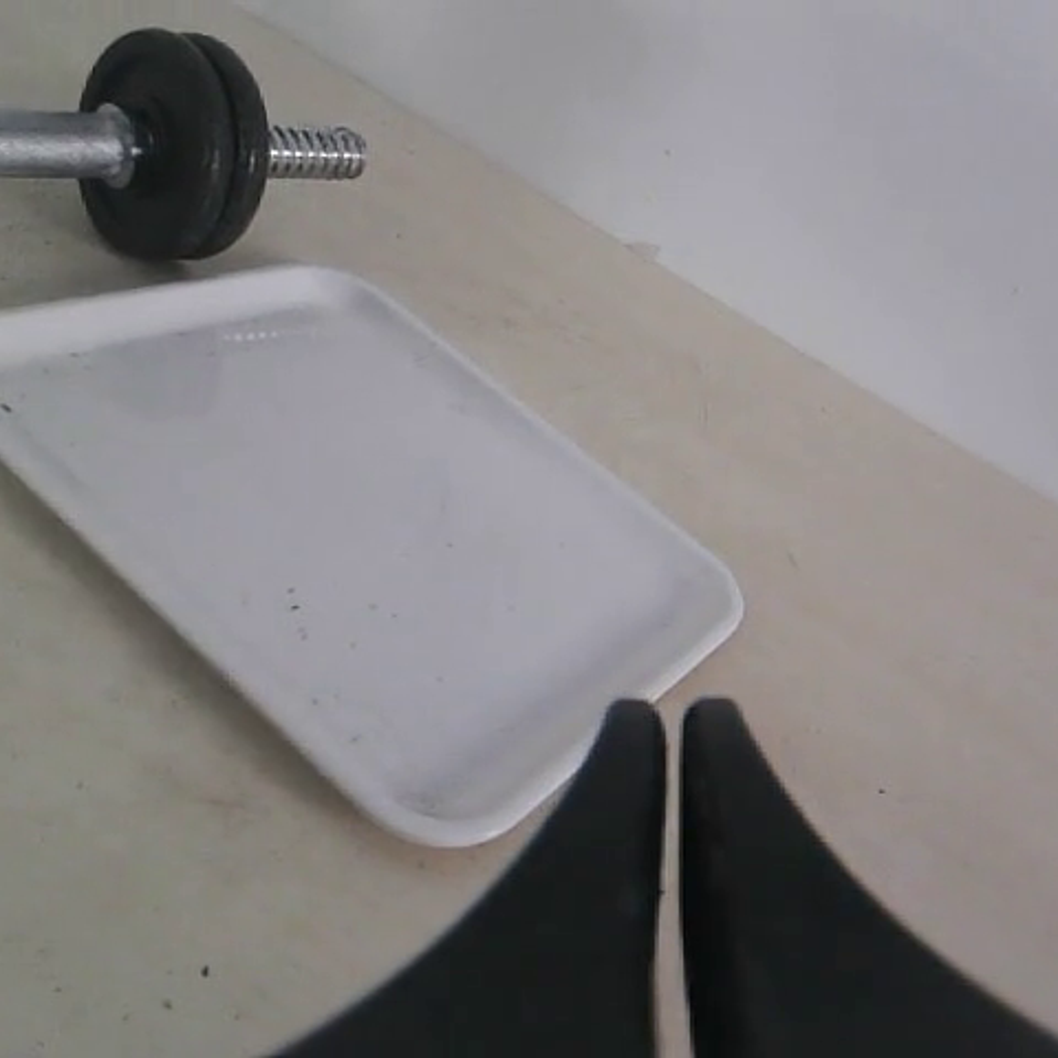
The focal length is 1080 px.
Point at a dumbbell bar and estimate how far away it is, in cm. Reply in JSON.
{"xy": [170, 148], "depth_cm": 43.4}
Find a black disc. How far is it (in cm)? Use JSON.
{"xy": [155, 76], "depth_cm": 43.7}
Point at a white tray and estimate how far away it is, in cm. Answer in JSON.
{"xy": [411, 571], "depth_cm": 38.0}
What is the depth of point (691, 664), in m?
0.395
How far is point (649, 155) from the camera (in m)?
0.675
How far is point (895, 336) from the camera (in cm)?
66.1
